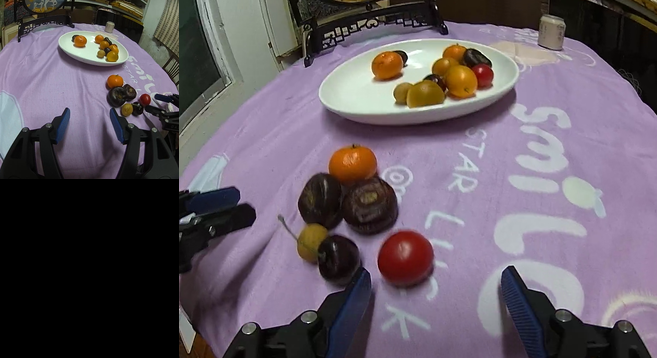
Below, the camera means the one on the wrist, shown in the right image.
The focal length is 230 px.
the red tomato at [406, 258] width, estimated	3 centimetres.
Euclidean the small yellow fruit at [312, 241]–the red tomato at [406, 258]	6 centimetres.
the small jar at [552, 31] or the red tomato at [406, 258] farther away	The small jar.
